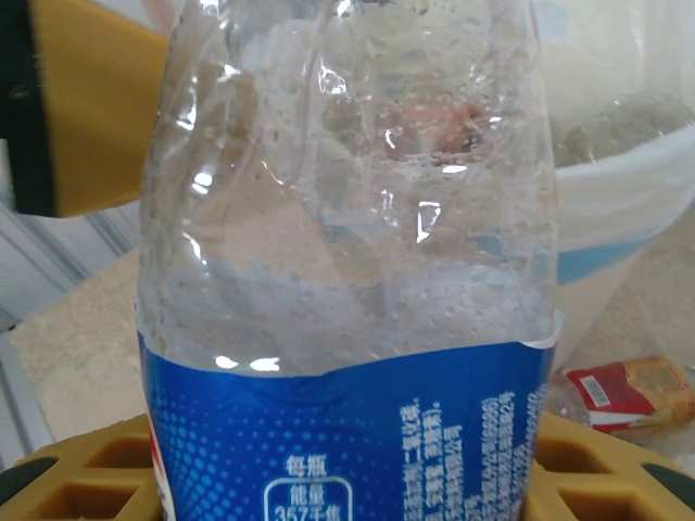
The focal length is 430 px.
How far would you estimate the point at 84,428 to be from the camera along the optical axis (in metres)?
0.455

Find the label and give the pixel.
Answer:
[358, 435]

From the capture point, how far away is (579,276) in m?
0.201

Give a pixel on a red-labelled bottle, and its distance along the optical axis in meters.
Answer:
[624,396], 0.334 meters

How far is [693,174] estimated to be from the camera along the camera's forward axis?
0.176 metres

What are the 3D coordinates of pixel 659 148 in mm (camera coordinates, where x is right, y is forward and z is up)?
(123, 165, 43)

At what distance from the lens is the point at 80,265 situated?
66.0 cm

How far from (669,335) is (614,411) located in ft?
0.499

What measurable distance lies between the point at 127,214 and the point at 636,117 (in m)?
0.667

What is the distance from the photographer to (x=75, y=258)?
25.58 inches

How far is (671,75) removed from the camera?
265mm

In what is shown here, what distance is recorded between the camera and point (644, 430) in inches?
13.14

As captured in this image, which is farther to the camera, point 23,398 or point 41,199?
point 23,398

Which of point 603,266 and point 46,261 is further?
point 46,261

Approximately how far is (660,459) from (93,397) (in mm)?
544

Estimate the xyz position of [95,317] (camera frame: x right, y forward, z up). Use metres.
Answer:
(-0.327, 0.556, -0.078)

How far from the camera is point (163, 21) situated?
57.2cm

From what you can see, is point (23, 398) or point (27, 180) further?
point (23, 398)

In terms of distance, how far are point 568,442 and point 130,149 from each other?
0.116 meters
